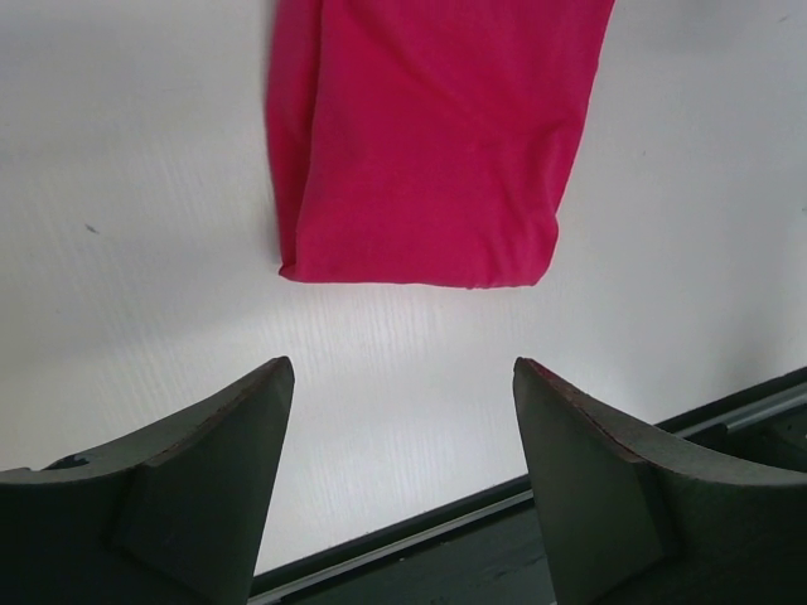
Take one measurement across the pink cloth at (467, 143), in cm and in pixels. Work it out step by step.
Actual size ≈ 18.3 cm
Opposite edges: (269, 143), (578, 143)
Size in pixels = 578 − 269 = 309 px
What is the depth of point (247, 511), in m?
0.11
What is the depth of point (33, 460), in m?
0.29
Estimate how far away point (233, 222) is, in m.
0.29
